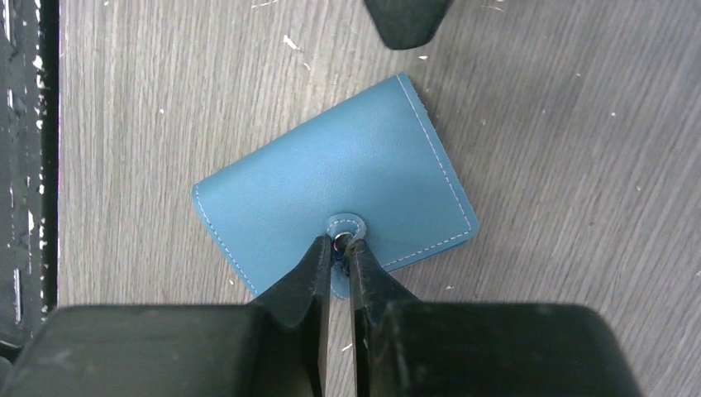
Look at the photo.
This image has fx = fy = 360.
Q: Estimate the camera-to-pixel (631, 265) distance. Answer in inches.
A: Roughly 6.0 in.
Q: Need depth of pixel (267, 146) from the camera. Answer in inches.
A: Roughly 5.7 in.
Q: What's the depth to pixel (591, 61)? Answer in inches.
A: Roughly 5.4 in.
